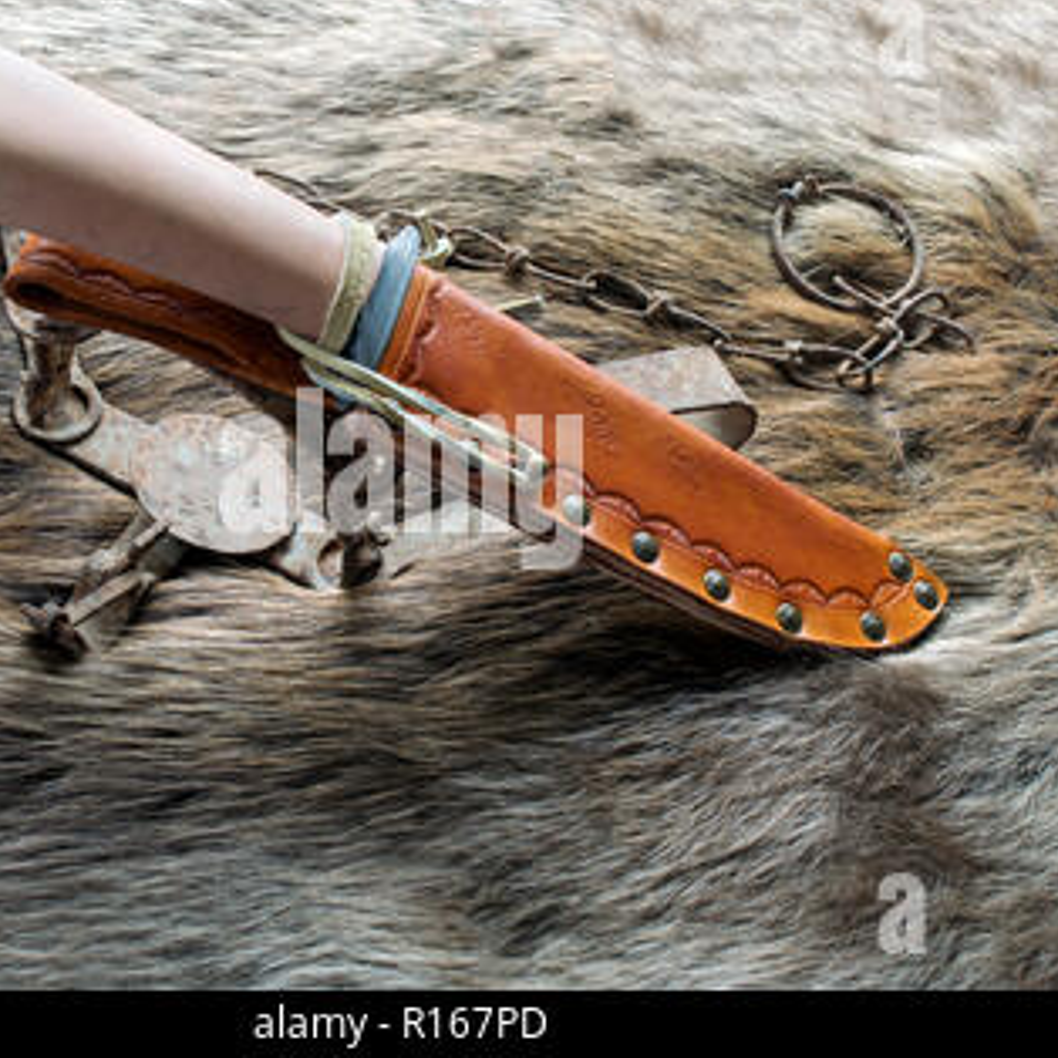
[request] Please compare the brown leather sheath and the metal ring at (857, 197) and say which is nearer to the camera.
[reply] The brown leather sheath, I think.
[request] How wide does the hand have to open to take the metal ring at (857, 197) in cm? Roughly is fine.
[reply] I'd put it at 4 centimeters.
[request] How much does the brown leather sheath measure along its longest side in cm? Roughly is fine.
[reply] Around 23 centimeters long.
